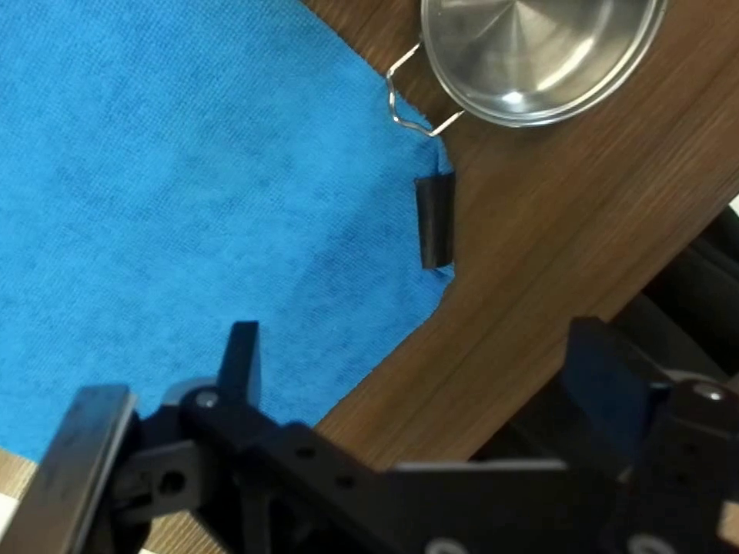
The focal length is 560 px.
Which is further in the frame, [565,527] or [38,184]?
[38,184]

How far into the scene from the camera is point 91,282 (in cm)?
27.9

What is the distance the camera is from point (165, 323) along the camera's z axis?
296 mm

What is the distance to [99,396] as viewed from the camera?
0.351ft

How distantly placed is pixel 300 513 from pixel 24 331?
0.265m

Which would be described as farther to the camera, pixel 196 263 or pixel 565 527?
pixel 196 263

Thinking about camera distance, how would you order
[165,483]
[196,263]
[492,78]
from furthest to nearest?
[196,263]
[492,78]
[165,483]

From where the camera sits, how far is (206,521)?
109 mm

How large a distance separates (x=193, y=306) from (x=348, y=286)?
0.273ft

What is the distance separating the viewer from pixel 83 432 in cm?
9.7

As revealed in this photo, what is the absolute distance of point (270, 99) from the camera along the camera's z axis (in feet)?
0.839

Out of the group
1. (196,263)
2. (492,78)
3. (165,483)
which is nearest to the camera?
(165,483)

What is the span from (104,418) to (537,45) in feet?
0.758

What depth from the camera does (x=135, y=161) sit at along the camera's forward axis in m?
0.257

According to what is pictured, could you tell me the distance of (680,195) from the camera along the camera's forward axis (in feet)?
1.002

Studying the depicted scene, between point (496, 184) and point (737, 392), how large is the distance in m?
0.138

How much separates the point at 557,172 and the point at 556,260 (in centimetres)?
4.9

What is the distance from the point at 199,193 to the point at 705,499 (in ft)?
0.778

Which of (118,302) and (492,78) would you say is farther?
(118,302)

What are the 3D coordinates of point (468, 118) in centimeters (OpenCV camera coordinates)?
(4.6, -7.5, 27.3)

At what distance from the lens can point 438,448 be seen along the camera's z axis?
1.187ft

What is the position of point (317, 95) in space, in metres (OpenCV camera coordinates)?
(-0.024, -0.084, 0.258)

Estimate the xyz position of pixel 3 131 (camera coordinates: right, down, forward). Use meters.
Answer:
(-0.164, -0.065, 0.241)
